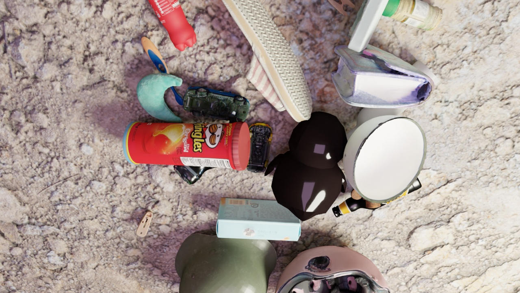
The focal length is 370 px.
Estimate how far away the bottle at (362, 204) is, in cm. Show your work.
Edge pixels: (332, 212), (421, 186)
Physical size ≈ 19.0 cm
Size in pixels = sqrt((421 - 332)^2 + (212 - 186)^2) = 93 px
Depth = focal length * physical size / size in pixels = 370 * 19.0 / 93 = 75.6 cm
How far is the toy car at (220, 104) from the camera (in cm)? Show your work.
Edge pixels: (183, 97), (249, 110)
Physical size ≈ 12.3 cm
Size in pixels = sqrt((249 - 183)^2 + (110 - 97)^2) = 67 px
Depth = focal length * physical size / size in pixels = 370 * 12.3 / 67 = 67.9 cm
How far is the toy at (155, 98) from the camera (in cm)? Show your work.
Edge pixels: (159, 72), (159, 119)
Physical size ≈ 8.5 cm
Size in pixels = 119 - 72 = 47 px
Depth = focal length * physical size / size in pixels = 370 * 8.5 / 47 = 66.9 cm
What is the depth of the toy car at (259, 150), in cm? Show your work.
Edge pixels: (261, 122), (258, 172)
Physical size ≈ 9.8 cm
Size in pixels = sqrt((261 - 258)^2 + (172 - 122)^2) = 50 px
Depth = focal length * physical size / size in pixels = 370 * 9.8 / 50 = 72.5 cm
